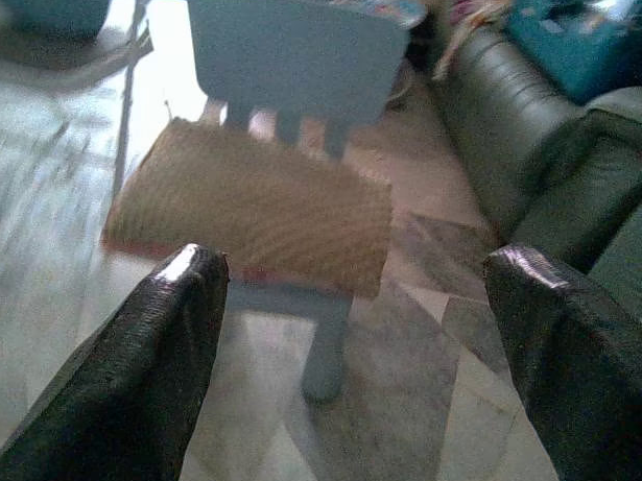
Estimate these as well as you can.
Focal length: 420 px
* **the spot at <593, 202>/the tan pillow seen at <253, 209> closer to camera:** the tan pillow seen at <253, 209>
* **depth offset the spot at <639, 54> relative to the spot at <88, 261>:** -0.154 m
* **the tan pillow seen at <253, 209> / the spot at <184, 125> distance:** 0.234 m
